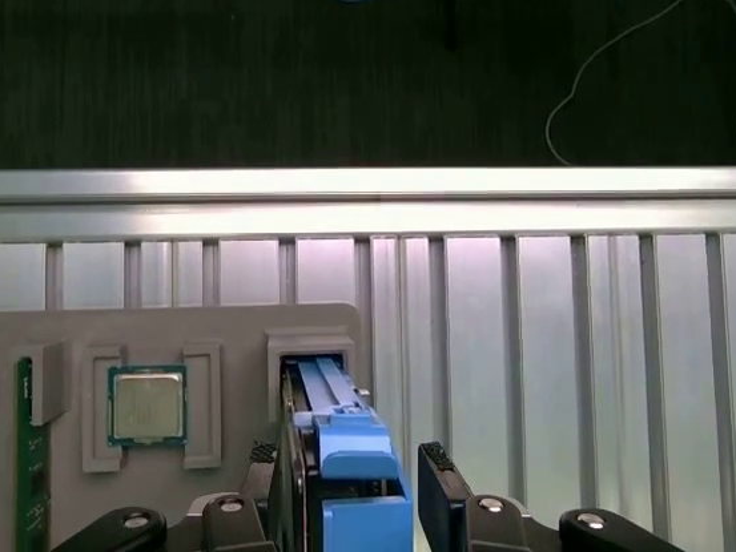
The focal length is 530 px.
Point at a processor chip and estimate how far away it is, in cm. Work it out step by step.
Position in the image: (147, 393)
Endpoints: (147, 366), (147, 444)
Apparent span = 444 - 366 = 78 px
Actual span: about 3.6 cm
Depth = focal length * actual span / apparent span = 530 * 3.6 / 78 = 24.5 cm
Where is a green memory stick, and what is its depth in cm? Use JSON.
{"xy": [31, 438], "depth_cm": 23.6}
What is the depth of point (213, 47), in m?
1.097
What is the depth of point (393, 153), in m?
1.109
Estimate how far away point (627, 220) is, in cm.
28.8
